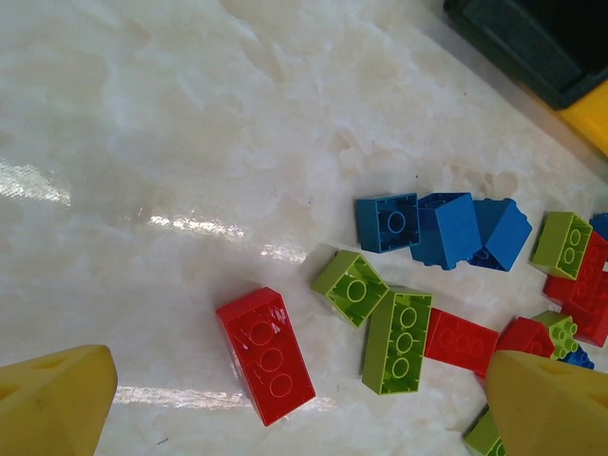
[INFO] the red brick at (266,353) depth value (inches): 7.6
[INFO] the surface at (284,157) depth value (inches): 8.3
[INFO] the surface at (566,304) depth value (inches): 12.6
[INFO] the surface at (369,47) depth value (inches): 9.1
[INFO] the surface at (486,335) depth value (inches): 10.4
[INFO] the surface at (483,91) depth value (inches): 10.8
